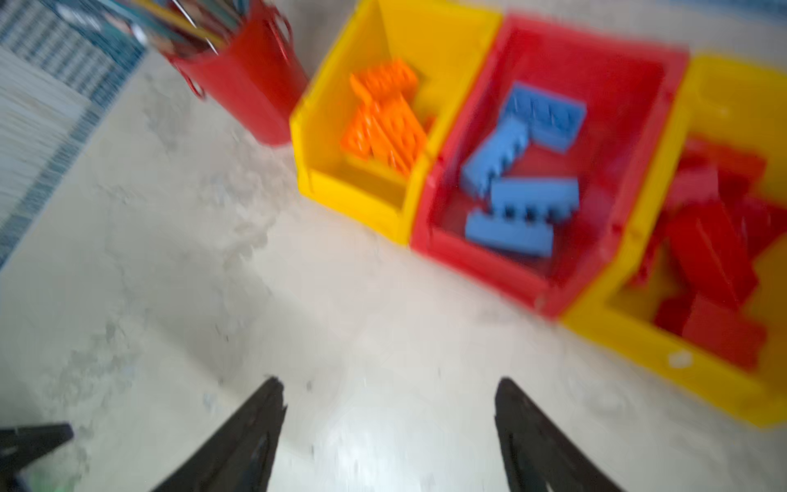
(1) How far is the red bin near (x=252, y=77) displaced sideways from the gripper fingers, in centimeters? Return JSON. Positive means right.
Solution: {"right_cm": -11.6}
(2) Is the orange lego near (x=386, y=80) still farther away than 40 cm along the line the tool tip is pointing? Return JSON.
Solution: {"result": false}
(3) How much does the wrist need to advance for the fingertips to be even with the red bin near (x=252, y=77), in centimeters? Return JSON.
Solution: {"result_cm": 21.6}
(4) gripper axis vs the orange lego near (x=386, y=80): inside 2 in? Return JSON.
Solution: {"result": false}
